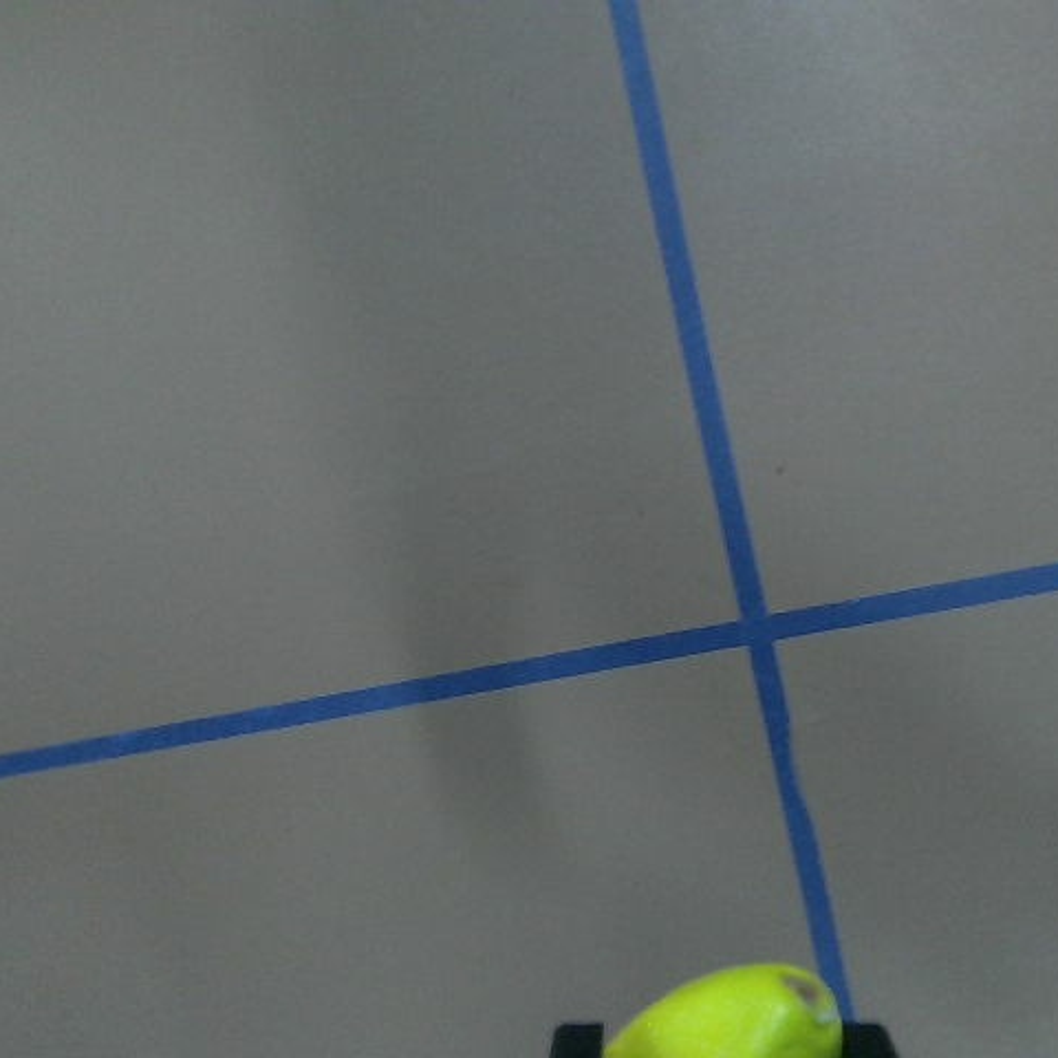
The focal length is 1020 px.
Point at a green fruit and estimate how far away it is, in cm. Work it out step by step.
Location: (746, 1012)
Endpoints: (644, 1010), (836, 1010)
Span in pixels = 836 − 644 = 192 px
Physical span ≈ 2.8 cm
Depth = focal length × physical span ÷ span in pixels = 1020 × 2.8 ÷ 192 = 14.9 cm
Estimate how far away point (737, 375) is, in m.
0.370
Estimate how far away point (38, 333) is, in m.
0.413
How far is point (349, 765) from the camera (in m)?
0.412
